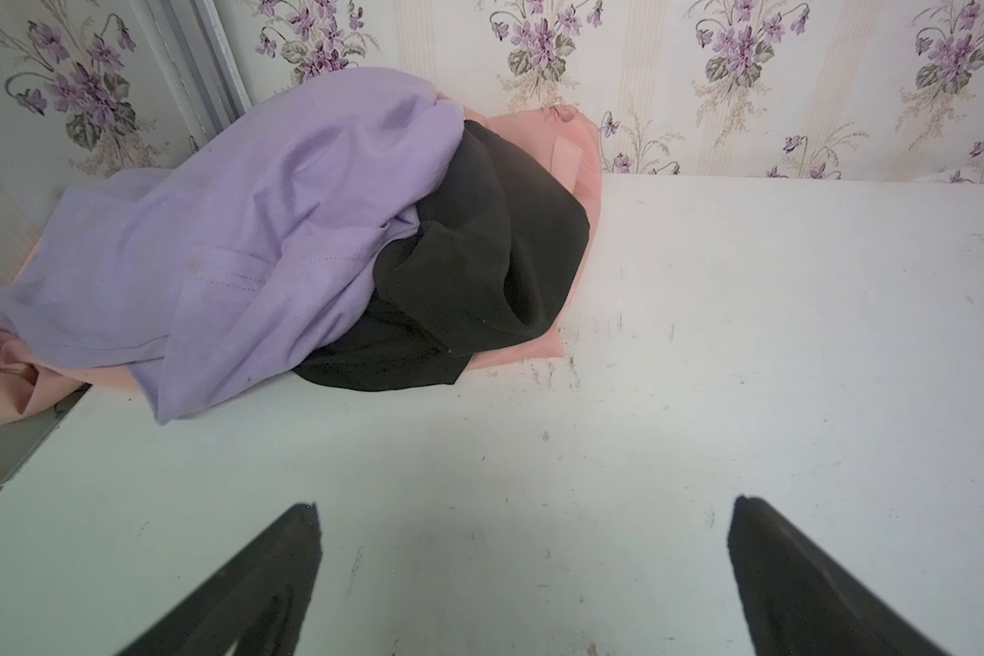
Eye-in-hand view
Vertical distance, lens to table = 0.221 meters.
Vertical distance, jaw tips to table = 0.121 meters.
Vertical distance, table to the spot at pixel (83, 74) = 0.116 meters.
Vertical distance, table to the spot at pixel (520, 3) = 0.142 meters.
